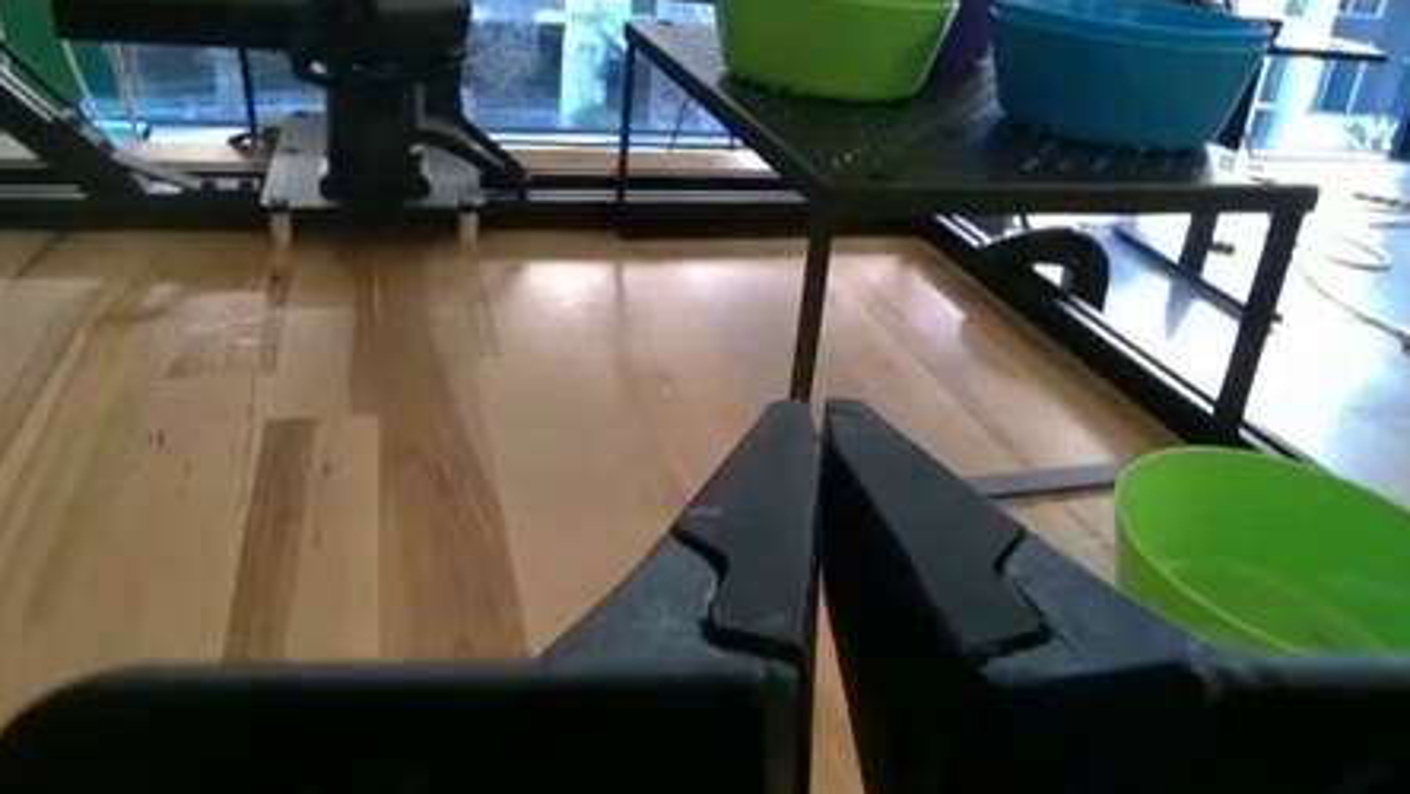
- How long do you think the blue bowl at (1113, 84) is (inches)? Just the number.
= 4.1
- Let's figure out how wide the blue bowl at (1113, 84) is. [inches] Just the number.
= 2.2
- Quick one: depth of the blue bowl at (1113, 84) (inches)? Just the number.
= 16.9
